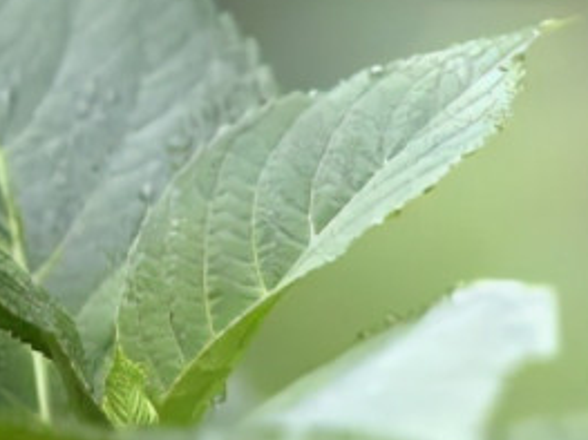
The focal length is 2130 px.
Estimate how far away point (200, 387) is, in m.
0.29
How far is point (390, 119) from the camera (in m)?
0.30
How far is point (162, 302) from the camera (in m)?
0.30
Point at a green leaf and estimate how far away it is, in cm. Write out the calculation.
Position in the image: (298, 204)
Endpoints: (124, 351), (535, 30)
Size in pixels = sqrt((535 - 124)^2 + (351 - 30)^2) = 521 px
Real size: about 7.5 cm
Depth = focal length * real size / size in pixels = 2130 * 7.5 / 521 = 30.7 cm
